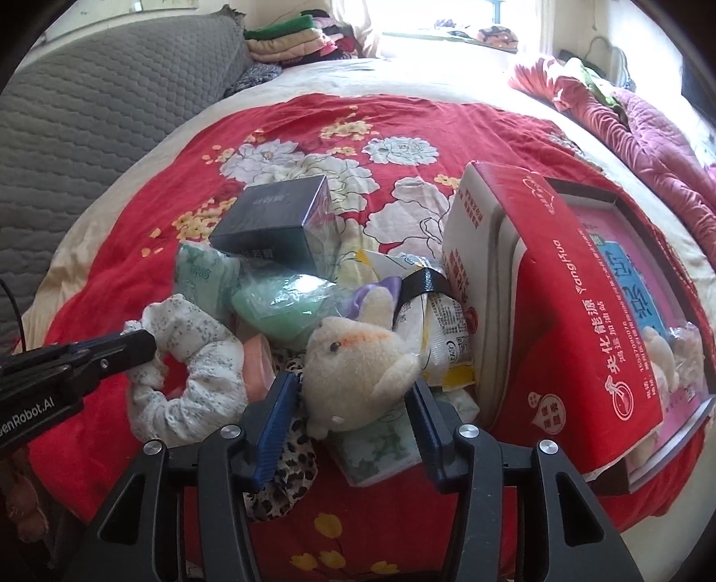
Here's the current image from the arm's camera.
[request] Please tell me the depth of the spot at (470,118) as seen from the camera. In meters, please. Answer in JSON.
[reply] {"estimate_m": 0.415}
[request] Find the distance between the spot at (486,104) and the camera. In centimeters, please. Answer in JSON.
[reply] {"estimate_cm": 45.1}
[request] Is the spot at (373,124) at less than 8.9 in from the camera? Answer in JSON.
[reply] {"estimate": false}
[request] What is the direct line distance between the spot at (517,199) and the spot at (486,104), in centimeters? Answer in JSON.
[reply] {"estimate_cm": 56.0}
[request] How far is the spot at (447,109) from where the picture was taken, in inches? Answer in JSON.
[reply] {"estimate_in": 17.7}
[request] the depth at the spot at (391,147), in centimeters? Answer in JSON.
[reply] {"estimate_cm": 34.5}
